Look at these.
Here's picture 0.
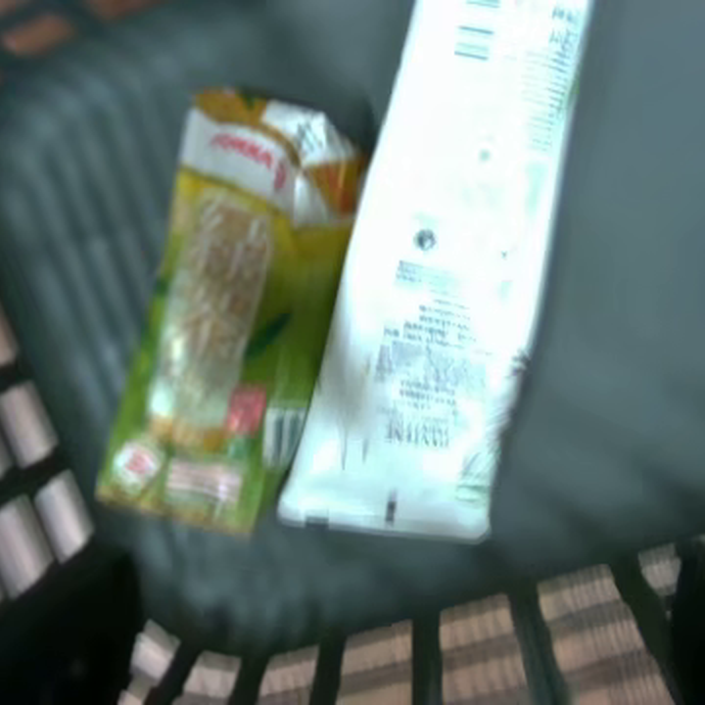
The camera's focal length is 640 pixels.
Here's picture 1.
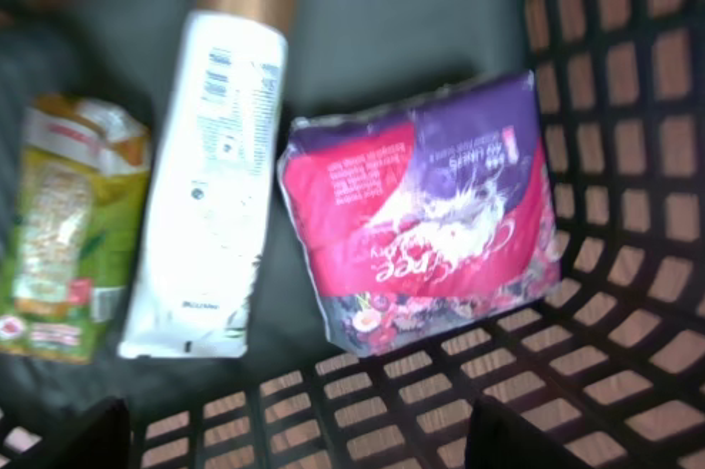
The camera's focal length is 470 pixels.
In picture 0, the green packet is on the left.
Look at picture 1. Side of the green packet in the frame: left.
